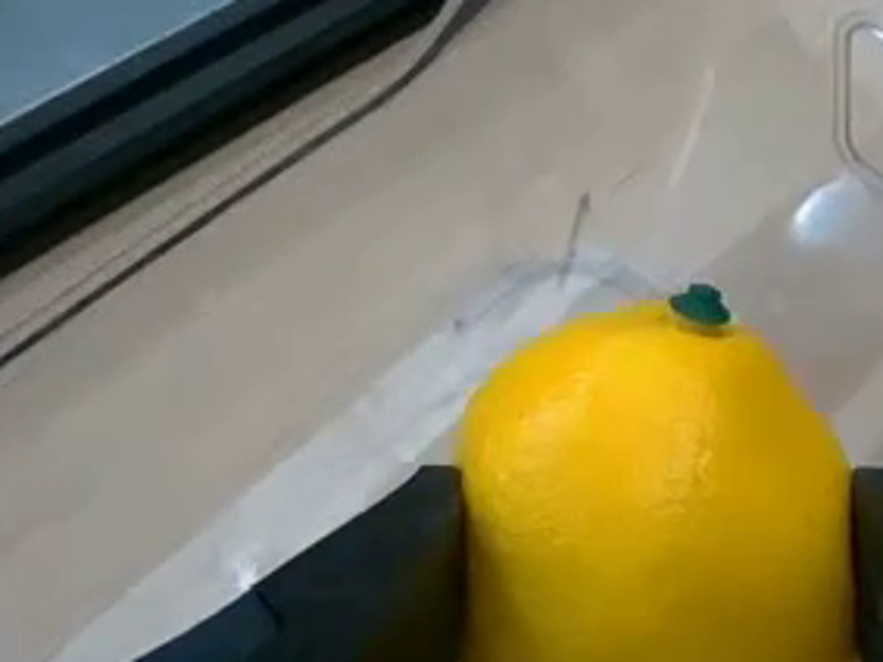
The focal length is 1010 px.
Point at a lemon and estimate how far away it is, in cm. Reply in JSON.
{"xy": [659, 651], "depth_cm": 9.1}
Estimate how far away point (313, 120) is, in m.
0.26
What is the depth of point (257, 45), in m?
0.25
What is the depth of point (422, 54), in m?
0.27
